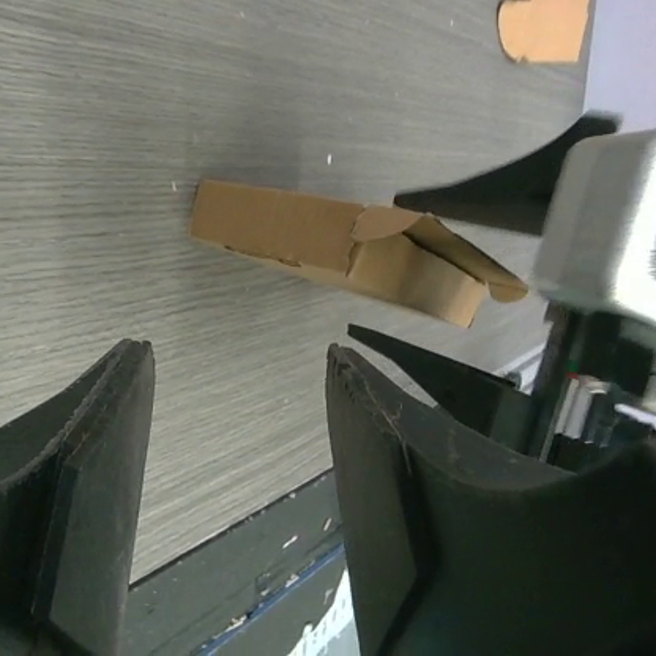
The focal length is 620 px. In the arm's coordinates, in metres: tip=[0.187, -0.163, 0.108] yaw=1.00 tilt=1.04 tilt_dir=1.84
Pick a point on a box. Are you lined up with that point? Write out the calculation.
Box: at (393, 254)
Spot straight below the gripper: (24, 299)
Error right in the image ~ 0.102 m
Error up in the image ~ 0.012 m
Image right, in the arm's axes = (cos(yaw), sin(yaw)) = (cos(1.00), sin(1.00)) = (0.540, 0.841)
Image up, in the arm's axes = (-sin(yaw), cos(yaw)) = (-0.841, 0.540)
Move = error right * image right + error up * image up = 0.102 * (0.540, 0.841) + 0.012 * (-0.841, 0.540) = (0.045, 0.092) m
Target = tip + move = (0.187, -0.163) + (0.045, 0.092) = (0.232, -0.071) m
Length of the move = sqrt(0.045**2 + 0.092**2) = 0.102 m
Lined up (within 0.02 m)? 0.102 >= 0.02, so no
